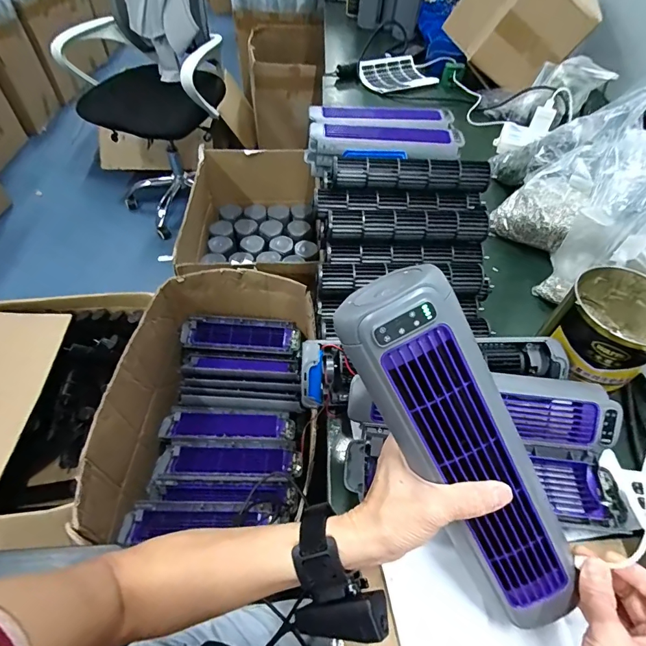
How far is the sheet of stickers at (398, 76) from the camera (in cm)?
107.4
